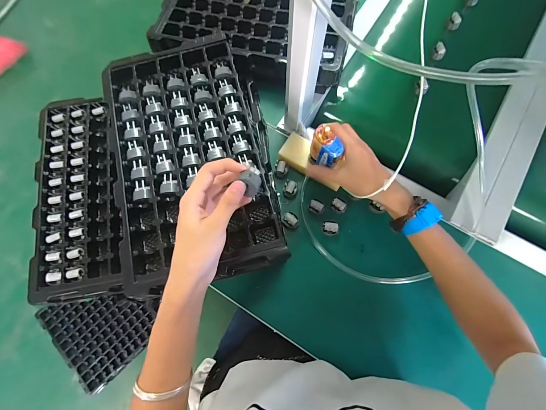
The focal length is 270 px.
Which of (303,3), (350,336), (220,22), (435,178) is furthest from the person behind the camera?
(435,178)

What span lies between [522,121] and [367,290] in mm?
438

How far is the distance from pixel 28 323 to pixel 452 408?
1.609 meters

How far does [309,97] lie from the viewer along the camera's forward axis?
45.8cm

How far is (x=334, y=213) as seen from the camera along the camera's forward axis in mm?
454

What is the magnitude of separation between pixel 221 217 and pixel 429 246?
0.908 feet

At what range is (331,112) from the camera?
67.1 cm

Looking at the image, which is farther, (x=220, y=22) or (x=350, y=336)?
(x=220, y=22)

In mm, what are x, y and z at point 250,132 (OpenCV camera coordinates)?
(-32, -103, 378)

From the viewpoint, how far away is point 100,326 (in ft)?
3.696

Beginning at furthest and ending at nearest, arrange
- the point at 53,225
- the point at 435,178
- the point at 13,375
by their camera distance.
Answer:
the point at 13,375, the point at 435,178, the point at 53,225

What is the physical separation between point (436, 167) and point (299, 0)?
440 millimetres

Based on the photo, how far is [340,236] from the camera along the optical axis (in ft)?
1.460

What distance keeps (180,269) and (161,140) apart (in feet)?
0.710

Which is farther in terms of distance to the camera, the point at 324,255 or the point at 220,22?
the point at 220,22

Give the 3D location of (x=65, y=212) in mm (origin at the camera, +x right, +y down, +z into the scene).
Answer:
(-347, 13, 447)

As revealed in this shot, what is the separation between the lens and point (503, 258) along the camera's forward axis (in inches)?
17.17

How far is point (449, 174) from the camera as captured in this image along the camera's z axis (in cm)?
54.2

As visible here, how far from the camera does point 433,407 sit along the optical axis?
289 mm

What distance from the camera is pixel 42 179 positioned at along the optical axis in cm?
46.3

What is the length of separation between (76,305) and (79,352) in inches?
7.36

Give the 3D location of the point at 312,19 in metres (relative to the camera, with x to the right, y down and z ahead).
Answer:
(0.043, -0.203, 0.293)

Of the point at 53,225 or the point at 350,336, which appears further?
the point at 53,225
